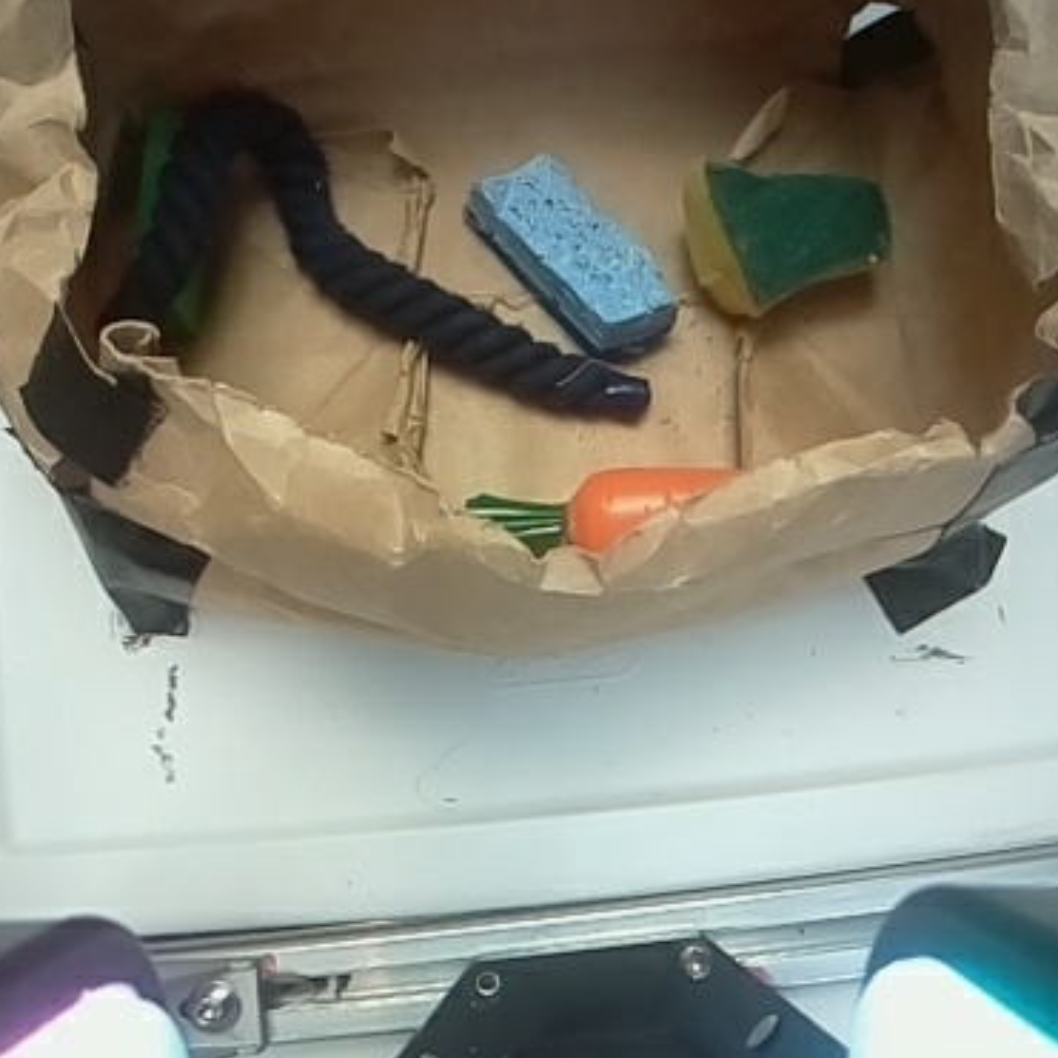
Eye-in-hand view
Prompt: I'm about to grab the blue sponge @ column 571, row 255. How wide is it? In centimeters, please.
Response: 3.1 centimeters

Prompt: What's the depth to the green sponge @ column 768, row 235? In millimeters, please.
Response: 264 millimeters

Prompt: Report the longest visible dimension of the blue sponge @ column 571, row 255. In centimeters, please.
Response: 7.0 centimeters

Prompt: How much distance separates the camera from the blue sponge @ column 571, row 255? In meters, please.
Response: 0.282 meters

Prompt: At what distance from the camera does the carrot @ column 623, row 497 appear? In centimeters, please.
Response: 27.4 centimeters

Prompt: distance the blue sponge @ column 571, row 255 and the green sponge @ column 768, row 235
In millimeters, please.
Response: 58 millimeters

